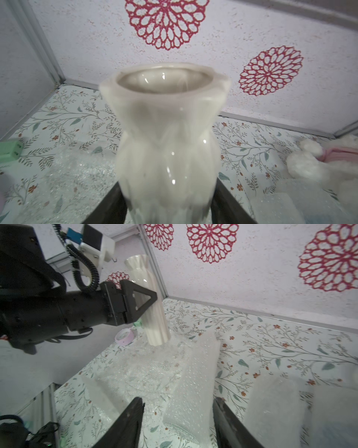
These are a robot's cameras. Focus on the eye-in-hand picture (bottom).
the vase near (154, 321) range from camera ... 276 millimeters
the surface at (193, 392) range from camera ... 279 millimeters
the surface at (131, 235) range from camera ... 633 millimeters
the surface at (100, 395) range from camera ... 447 millimeters
